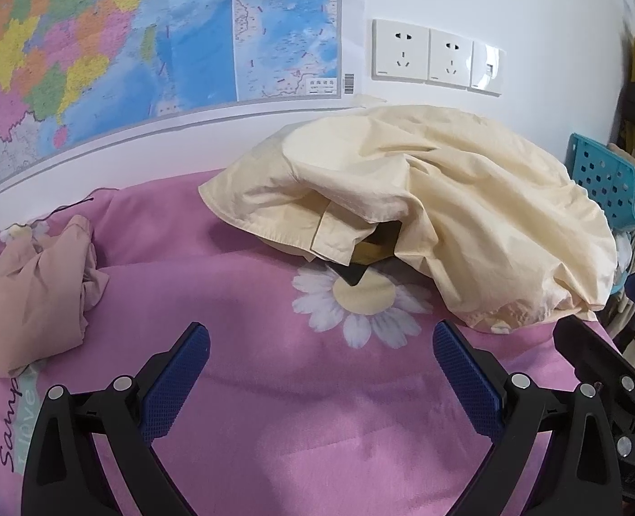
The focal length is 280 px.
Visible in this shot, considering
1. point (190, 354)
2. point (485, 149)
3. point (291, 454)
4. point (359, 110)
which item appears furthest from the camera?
point (359, 110)

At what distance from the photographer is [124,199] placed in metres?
0.321

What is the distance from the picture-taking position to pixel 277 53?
272 millimetres

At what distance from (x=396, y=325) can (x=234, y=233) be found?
24.5 centimetres

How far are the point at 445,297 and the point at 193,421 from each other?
23.0 centimetres

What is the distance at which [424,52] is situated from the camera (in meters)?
0.296

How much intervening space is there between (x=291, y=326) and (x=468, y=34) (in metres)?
0.484

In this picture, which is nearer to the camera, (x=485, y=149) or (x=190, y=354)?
(x=190, y=354)

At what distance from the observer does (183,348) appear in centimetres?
8.5

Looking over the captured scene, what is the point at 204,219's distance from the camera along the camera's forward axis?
359 millimetres

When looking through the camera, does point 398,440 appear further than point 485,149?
No

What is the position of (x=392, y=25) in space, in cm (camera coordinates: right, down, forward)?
(10.1, -31.0, 26.6)

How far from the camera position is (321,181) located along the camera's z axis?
0.188 metres

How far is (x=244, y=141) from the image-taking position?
336mm

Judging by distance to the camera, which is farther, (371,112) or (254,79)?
(371,112)

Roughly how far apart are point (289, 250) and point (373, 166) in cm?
10.8

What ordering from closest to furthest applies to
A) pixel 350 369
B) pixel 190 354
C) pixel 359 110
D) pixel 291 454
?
pixel 190 354 < pixel 291 454 < pixel 350 369 < pixel 359 110

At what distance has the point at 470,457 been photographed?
14.0cm

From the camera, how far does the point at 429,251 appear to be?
0.754ft

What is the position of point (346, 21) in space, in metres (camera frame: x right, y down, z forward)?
(0.037, -0.300, 0.259)

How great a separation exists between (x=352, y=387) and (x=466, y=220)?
0.162 m

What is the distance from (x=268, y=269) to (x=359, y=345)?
128mm

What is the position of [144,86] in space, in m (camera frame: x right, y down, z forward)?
(-0.220, -0.213, 0.251)
